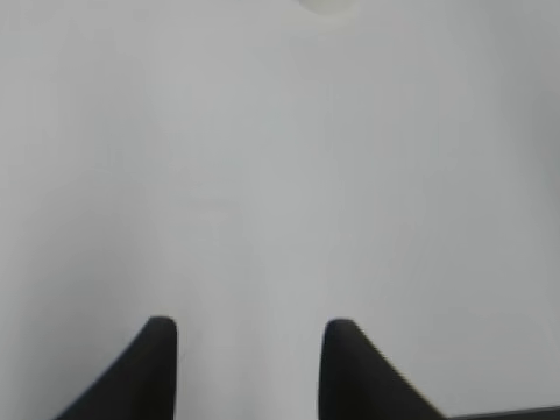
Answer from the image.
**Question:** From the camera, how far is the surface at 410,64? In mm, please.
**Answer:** 481

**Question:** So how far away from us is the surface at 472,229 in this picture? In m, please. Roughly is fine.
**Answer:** 0.41

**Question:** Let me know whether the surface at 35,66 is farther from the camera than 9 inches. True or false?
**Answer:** True

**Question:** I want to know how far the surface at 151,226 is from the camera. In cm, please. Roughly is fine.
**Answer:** 39

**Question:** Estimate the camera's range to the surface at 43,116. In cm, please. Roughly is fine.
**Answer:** 42

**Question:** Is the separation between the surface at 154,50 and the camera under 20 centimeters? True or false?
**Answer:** False

